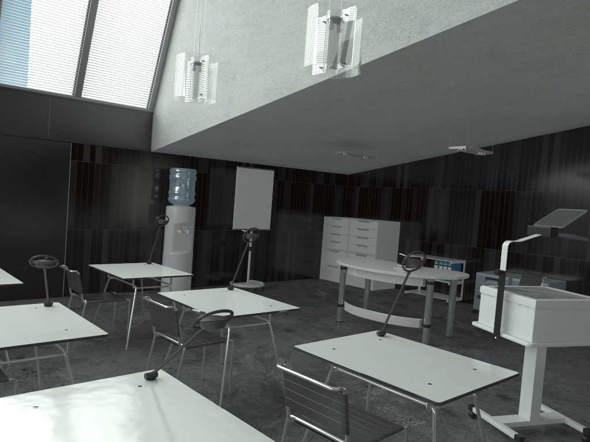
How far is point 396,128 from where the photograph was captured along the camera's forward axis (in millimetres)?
6407

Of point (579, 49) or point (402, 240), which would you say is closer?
point (579, 49)

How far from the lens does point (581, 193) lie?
6663 millimetres

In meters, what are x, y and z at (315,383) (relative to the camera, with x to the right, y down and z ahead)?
(0.08, 0.67, 2.10)

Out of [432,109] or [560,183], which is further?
[560,183]

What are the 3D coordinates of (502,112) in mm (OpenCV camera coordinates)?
(2374, -1245, 5857)

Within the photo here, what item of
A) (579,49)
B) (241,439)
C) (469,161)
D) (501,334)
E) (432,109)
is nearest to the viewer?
(241,439)

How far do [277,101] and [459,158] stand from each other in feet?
13.1

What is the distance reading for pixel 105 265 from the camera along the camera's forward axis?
203 inches

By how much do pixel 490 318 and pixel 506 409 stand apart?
2.81ft

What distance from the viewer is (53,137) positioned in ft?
20.7

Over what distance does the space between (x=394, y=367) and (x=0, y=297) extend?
5.40m

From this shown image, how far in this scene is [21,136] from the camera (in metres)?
6.08

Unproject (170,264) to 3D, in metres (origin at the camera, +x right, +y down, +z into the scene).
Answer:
(-1.72, 0.60, 7.07)

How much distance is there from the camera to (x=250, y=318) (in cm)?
605

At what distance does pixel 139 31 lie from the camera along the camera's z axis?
663 cm

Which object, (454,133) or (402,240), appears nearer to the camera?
(454,133)

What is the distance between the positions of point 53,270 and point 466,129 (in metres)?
5.57

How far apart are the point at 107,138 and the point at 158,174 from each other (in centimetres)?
86

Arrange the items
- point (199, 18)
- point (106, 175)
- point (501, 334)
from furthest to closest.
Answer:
point (106, 175) > point (199, 18) > point (501, 334)

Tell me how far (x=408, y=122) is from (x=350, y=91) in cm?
147

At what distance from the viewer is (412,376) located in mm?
2362

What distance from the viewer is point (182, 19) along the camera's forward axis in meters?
6.66
